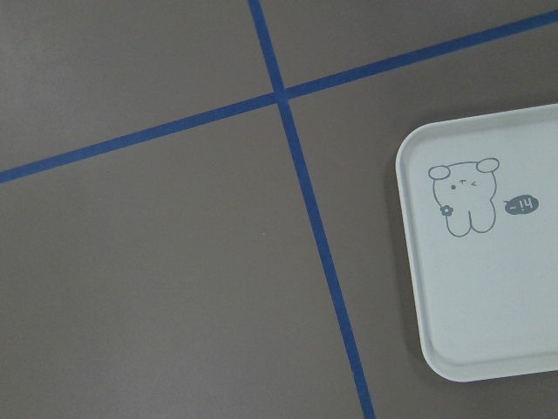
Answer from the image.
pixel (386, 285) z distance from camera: 35.6 cm
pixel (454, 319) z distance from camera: 35.3 cm
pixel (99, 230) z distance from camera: 36.5 cm
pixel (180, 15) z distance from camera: 35.3 cm
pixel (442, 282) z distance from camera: 35.1 cm
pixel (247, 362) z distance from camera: 36.4 cm
